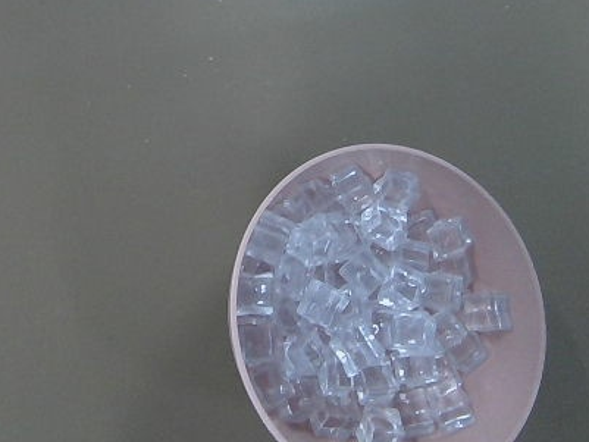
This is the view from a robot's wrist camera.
**For moving the ice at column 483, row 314 to the pink bowl at column 504, row 385, state the direction in the image: up or down.**
down

**Can you confirm whether the ice is wider than 2 centimeters? True or false?**
true

